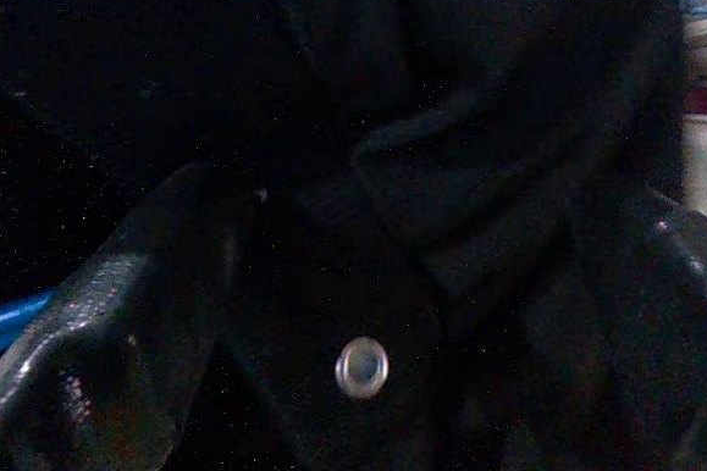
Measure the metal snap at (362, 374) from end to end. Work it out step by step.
Real size: about 1.2 cm
Edges: (362, 337), (362, 399)
Apparent size = 399 - 337 = 62 px
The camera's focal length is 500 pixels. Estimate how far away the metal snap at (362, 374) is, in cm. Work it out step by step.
Distance = focal length * real size / apparent size = 500 * 1.2 / 62 = 9.7 cm
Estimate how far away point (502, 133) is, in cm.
9.6
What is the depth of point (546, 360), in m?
0.103
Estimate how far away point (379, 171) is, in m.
0.098
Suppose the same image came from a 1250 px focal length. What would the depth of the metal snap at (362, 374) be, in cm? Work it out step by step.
Distance = focal length * real size / apparent size = 1250 * 1.2 / 62 = 24.2 cm
